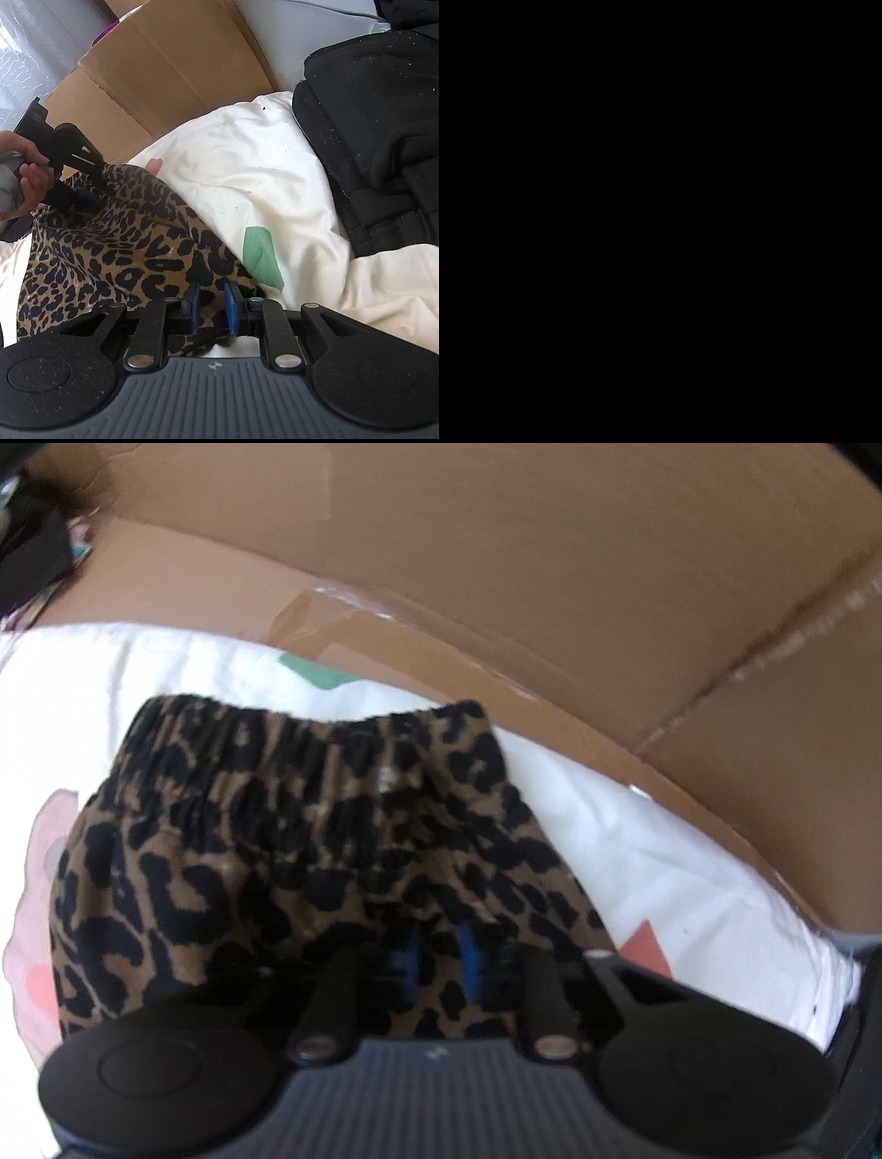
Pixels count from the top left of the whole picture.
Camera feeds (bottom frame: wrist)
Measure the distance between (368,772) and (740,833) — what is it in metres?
0.221

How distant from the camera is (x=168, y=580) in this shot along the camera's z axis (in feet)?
0.658

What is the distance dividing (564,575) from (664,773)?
127 millimetres

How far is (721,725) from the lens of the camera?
15.1 centimetres

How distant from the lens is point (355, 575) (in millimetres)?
205

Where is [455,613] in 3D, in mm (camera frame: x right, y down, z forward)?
(9, -114, 198)

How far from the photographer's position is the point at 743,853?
202mm

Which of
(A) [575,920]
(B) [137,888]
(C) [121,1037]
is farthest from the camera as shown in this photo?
(A) [575,920]

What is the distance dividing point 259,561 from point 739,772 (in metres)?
0.317

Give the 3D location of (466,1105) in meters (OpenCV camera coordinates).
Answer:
(0.004, 0.040, 0.049)

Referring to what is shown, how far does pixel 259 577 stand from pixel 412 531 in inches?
4.66

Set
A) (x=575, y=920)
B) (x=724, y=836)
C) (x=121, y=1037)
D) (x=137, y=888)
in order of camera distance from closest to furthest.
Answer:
(x=121, y=1037) < (x=137, y=888) < (x=575, y=920) < (x=724, y=836)

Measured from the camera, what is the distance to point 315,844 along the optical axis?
0.136 metres

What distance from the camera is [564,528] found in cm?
12.5

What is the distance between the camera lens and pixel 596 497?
10.5cm

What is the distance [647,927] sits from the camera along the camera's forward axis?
166mm

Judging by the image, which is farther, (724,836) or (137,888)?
(724,836)

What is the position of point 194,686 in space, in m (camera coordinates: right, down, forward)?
(-0.120, -0.069, 0.168)

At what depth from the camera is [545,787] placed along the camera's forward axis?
181 millimetres

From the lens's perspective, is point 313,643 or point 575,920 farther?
point 313,643

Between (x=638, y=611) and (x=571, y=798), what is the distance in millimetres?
90

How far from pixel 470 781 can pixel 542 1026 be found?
4.08 inches
